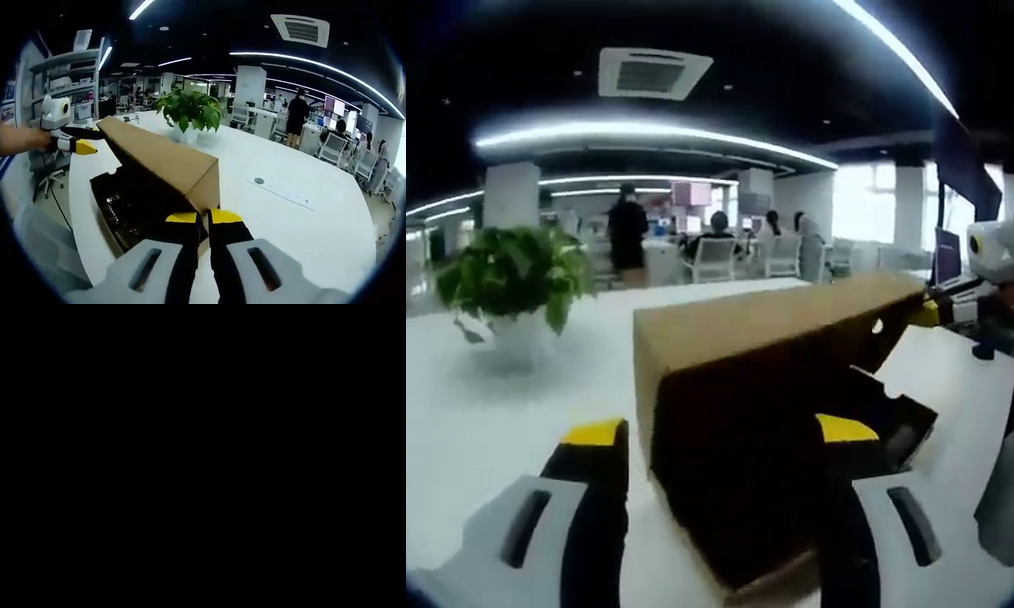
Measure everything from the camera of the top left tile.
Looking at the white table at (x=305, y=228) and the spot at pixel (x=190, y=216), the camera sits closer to the spot at pixel (x=190, y=216).
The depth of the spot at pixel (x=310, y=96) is 4204 millimetres.
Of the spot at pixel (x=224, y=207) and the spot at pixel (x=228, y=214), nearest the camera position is the spot at pixel (x=228, y=214).
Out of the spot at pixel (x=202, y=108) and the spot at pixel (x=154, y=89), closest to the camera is the spot at pixel (x=202, y=108).
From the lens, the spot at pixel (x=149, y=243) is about 55 millimetres away.
